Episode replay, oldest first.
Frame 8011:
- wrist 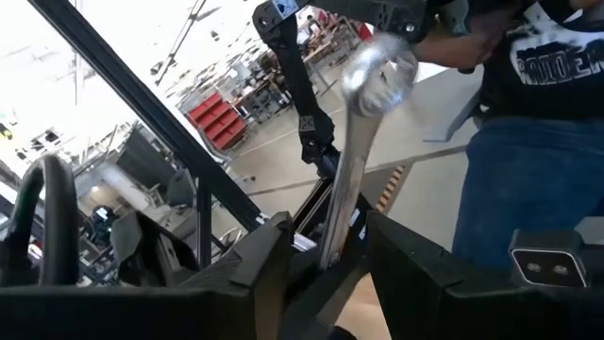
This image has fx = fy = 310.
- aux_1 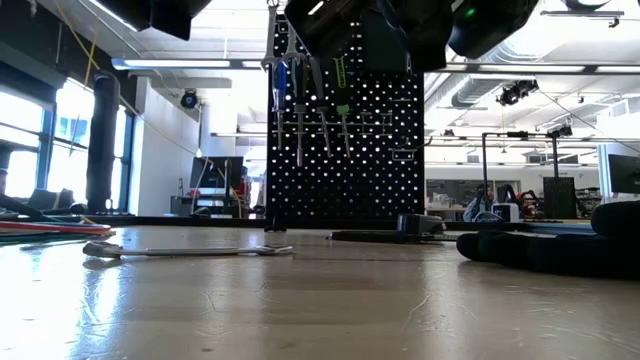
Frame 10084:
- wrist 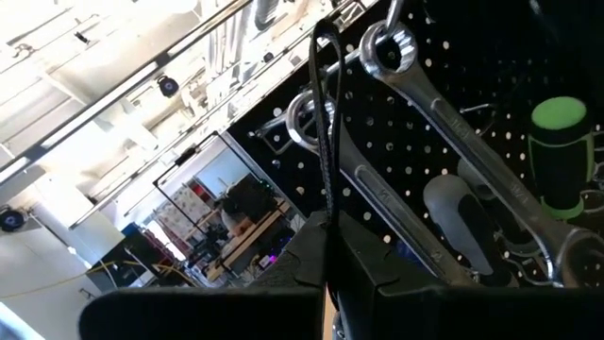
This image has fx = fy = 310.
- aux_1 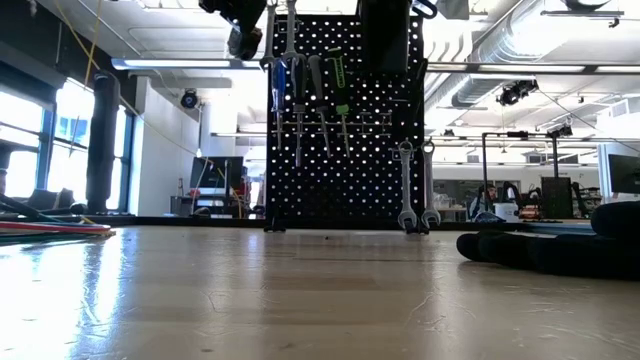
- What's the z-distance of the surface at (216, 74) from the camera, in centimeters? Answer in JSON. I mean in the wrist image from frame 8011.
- {"answer_cm": 536}
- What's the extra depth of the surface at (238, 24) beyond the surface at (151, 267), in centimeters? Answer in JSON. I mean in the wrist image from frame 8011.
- {"answer_cm": 517}
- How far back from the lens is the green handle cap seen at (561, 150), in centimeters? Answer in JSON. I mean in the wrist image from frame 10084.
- {"answer_cm": 17}
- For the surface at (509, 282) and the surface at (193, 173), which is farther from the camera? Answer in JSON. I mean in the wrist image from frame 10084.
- {"answer": "surface at (193, 173)"}
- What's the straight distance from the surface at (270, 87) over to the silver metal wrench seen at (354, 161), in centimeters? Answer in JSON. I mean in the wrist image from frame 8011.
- {"answer_cm": 599}
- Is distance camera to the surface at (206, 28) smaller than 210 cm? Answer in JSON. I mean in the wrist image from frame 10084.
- {"answer": false}
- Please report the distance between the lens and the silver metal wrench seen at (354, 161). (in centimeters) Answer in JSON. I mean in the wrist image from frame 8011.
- {"answer_cm": 10}
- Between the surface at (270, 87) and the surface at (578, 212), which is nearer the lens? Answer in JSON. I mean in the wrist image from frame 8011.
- {"answer": "surface at (578, 212)"}
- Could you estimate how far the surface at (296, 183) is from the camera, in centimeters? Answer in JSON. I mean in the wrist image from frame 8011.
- {"answer_cm": 331}
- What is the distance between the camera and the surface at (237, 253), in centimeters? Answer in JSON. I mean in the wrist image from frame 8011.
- {"answer_cm": 7}
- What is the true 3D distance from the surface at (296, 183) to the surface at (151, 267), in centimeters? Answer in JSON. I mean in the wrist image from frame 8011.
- {"answer_cm": 315}
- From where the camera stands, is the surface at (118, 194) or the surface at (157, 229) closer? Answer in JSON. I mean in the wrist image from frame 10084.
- {"answer": "surface at (157, 229)"}
